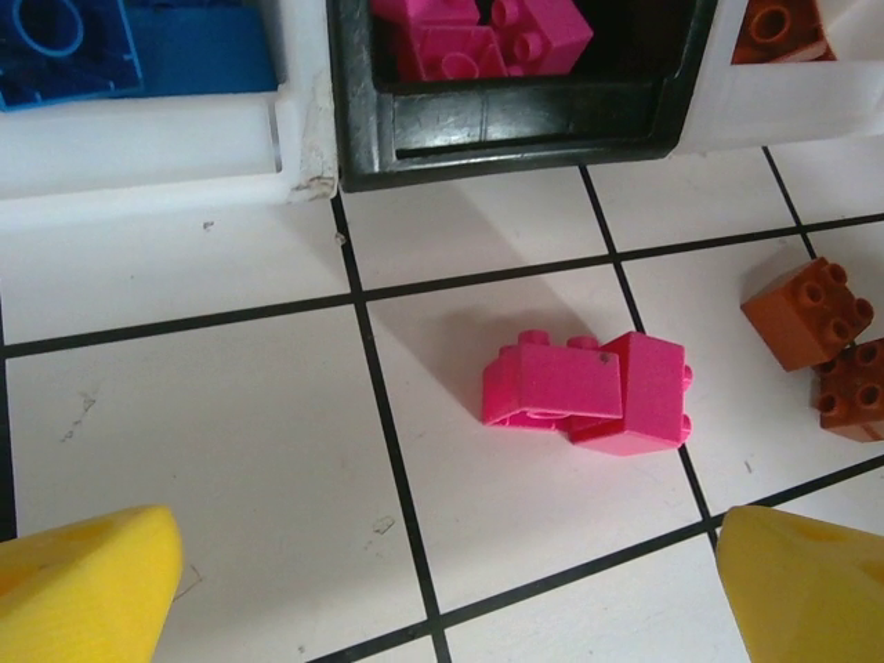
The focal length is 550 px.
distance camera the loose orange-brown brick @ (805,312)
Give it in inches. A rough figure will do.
8 in
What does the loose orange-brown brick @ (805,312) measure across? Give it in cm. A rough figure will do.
4 cm
